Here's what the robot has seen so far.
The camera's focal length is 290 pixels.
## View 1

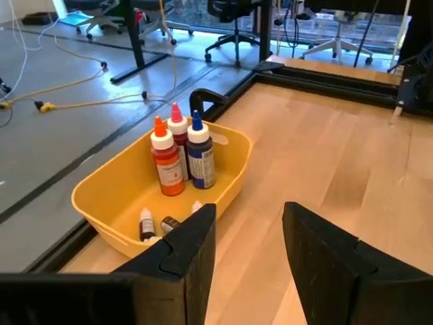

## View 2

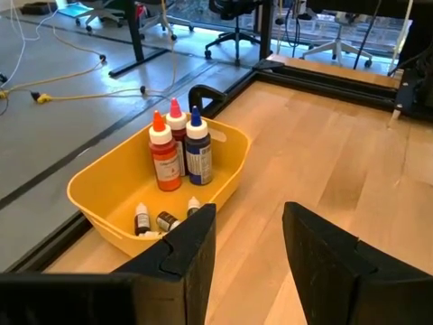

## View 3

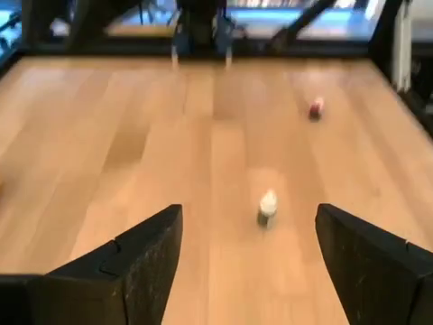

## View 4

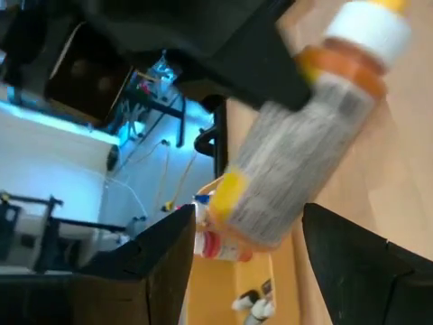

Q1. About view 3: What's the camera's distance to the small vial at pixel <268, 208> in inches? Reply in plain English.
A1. Looking through the camera, the small vial at pixel <268, 208> is about 11.9 in away.

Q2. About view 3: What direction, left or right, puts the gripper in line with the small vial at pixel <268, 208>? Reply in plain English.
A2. The side of the gripper that the small vial at pixel <268, 208> is on is the right.

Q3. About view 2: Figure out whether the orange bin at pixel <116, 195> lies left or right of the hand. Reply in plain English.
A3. To line up with the orange bin at pixel <116, 195>, the gripper must shift left.

